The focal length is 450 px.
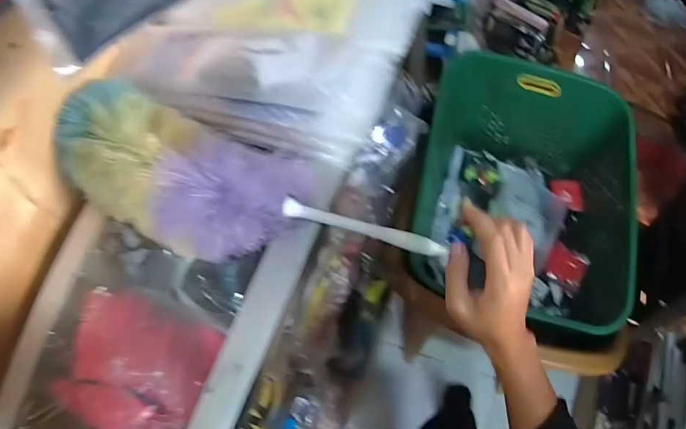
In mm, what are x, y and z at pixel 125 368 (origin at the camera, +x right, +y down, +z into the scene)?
(-245, 167, 438)

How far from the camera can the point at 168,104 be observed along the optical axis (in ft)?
1.66

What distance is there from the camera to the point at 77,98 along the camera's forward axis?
493 mm

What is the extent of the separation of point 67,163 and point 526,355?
1.839 ft

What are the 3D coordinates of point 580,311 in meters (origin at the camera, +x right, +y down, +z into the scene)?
(0.495, 0.184, 0.820)

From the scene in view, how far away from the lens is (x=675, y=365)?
825 millimetres

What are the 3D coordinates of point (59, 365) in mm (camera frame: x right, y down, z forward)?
(-338, 167, 432)

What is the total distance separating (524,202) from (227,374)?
0.80 meters

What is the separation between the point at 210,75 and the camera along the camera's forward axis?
20.36 inches

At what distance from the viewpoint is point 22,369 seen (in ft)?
1.36

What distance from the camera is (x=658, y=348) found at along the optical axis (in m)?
0.94

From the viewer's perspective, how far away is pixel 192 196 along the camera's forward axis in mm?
433

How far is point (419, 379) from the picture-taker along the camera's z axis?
53.62 inches

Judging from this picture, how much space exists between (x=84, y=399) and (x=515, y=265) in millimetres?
479

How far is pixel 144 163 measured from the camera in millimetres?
428

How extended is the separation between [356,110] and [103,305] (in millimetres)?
371
